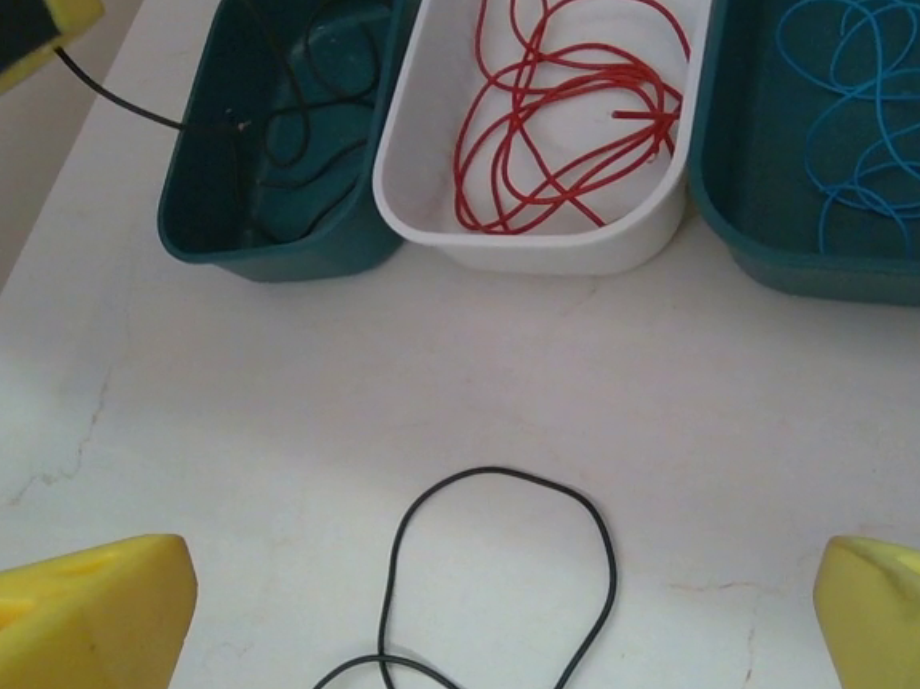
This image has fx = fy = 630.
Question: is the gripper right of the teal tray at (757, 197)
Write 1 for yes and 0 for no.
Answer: 0

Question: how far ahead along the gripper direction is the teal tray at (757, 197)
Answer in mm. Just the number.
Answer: 240

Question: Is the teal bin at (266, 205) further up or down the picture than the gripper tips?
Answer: up

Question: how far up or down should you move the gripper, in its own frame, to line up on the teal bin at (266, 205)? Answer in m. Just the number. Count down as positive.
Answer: 0.041

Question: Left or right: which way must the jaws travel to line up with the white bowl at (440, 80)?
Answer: left

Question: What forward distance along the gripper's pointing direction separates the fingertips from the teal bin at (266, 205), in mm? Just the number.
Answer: 379

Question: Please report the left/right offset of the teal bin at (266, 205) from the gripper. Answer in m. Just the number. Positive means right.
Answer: -0.171

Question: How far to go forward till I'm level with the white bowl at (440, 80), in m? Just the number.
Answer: 0.333

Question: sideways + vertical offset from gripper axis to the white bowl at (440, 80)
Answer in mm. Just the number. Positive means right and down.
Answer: (-37, -46)

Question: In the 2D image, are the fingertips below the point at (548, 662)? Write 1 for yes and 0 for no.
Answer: 0

